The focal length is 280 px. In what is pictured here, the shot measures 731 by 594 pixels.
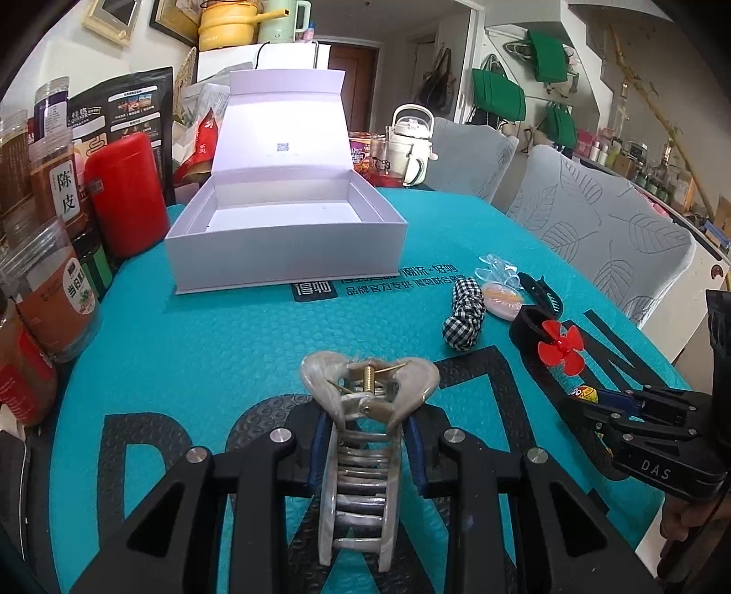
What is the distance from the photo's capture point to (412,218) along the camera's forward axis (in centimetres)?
40.5

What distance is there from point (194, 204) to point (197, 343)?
18.2 cm

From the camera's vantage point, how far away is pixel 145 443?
11.7 cm

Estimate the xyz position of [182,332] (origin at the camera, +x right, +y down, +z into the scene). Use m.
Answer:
(-0.144, 0.018, 0.189)

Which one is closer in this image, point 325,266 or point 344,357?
point 344,357

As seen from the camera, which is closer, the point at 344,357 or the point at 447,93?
the point at 344,357

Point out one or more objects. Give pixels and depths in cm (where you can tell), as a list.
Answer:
- cream kettle (411, 146)
- teal mat (206, 347): 18.2 cm
- open white box (283, 246): 22.7 cm
- red canister (126, 192)

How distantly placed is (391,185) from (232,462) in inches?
21.17

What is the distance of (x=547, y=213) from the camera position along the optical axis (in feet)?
1.609

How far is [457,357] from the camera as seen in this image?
0.203 meters

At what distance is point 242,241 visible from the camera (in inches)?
8.32

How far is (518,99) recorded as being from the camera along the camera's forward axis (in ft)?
4.379

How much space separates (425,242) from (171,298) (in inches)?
11.86

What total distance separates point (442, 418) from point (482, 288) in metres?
0.203

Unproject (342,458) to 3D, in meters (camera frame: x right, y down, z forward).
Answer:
(-0.008, 0.058, 0.098)

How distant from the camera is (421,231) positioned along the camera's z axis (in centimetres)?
37.3

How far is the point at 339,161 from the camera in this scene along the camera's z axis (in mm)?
395
